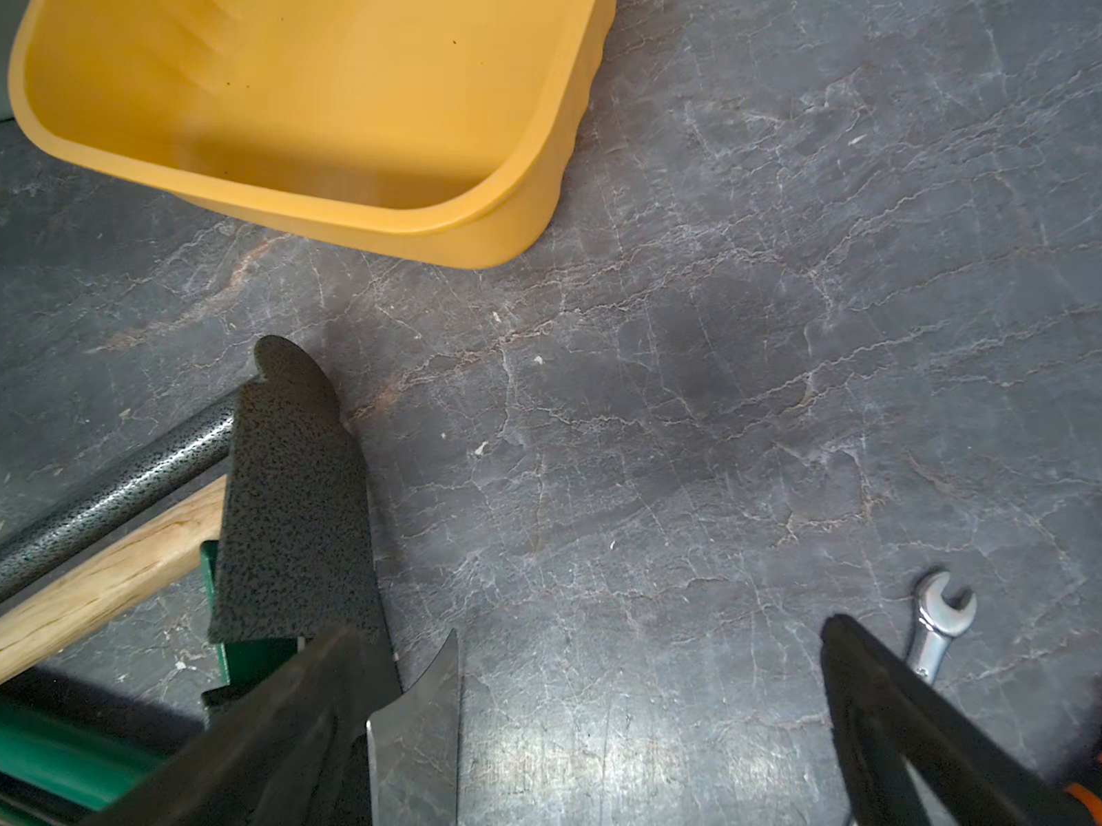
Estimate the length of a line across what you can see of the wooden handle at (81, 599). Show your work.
True size ~ 2.6 cm
Opposite edges: (66, 574), (99, 628)
Apparent size = sqrt((99 - 66)**2 + (628 - 574)**2) = 63 px
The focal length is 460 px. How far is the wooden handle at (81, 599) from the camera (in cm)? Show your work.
Distance from the camera = focal length * true size / apparent size = 460 * 2.6 / 63 = 19.0 cm
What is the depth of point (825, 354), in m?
0.204
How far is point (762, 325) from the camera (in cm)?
20.9
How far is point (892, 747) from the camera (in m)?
0.080
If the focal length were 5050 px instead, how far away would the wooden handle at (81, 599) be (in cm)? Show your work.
Distance from the camera = focal length * true size / apparent size = 5050 * 2.6 / 63 = 208.4 cm
